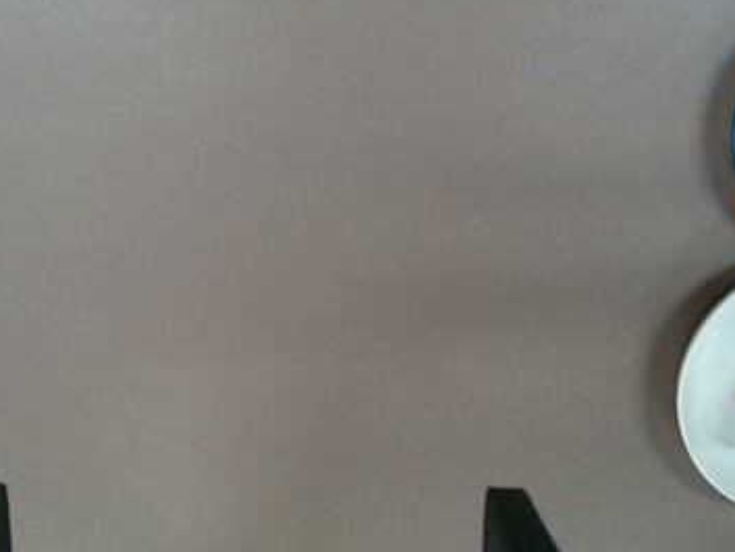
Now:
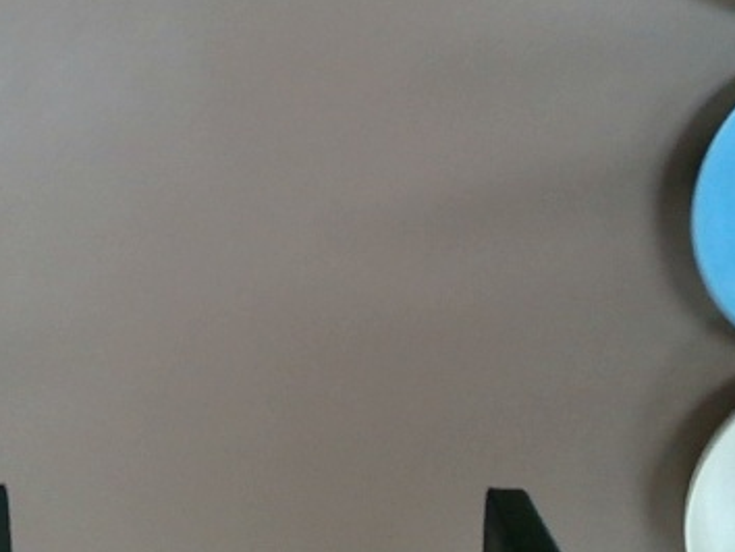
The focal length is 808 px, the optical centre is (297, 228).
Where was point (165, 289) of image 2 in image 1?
[293, 94]
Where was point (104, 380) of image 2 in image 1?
[224, 165]
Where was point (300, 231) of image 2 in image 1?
[416, 66]
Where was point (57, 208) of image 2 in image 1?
[218, 7]
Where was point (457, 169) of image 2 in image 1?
[555, 39]
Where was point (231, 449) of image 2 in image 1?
[317, 246]
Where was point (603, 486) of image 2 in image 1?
[617, 337]
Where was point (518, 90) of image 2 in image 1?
out of view
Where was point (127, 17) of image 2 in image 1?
out of view
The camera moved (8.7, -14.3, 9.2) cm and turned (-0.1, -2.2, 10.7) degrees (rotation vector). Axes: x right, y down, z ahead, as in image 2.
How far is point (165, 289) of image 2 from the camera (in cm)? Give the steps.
Same point in image 1: (293, 94)
Lens distortion: small
Corrected for the turn = (293, 94) rotated by (0.1, 2.2, -10.7) degrees = (299, 93)
Disparity in y = 93 - 289 = -196 px
Pixels from centre = 93 - 228 = -135 px
Depth = (focal length * move down - pixels from centre * move ahead) / disparity = (808 * (-14.3) - (-135) * 9.2) / (-196) = (-11554.4 - (-1242)) / (-196) = -10312.4 / (-196) = 52.6 cm
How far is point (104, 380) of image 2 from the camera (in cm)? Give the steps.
Same point in image 1: (224, 165)
Lens distortion: small
Corrected for the turn = (224, 165) rotated by (0.1, 2.2, -10.7) degrees = (244, 176)
Disparity in y = 176 - 380 = -204 px
Pixels from centre = 176 - 228 = -52 px
Depth = (focal length * move down - pixels from centre * move ahead) / disparity = (808 * (-14.3) - (-52) * 9.2) / (-204) = (-11554.4 - (-478.4)) / (-204) = -11076 / (-204) = 54.3 cm
